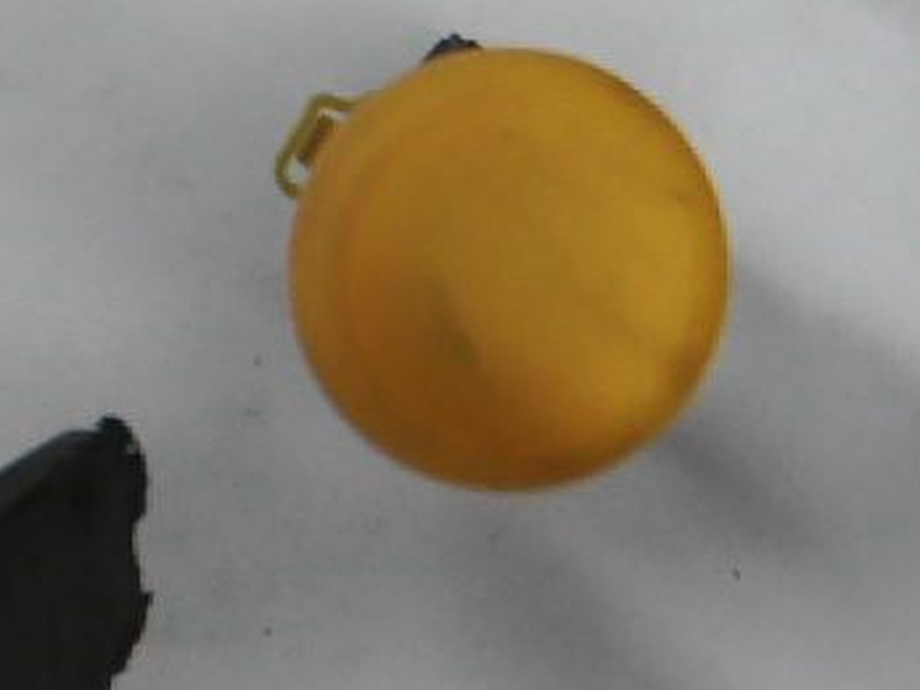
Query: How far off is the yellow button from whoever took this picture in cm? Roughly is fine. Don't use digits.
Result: eleven centimetres
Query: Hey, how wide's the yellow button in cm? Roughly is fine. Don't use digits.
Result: four centimetres
